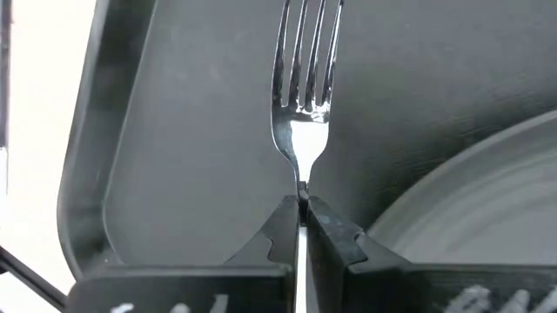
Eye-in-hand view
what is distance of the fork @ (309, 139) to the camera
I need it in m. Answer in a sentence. Along the camera's viewing axis, the fork @ (309, 139) is 0.111 metres out.
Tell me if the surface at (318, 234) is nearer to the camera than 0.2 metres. Yes.
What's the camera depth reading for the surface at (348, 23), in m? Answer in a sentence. The surface at (348, 23) has a depth from the camera of 0.133 metres.
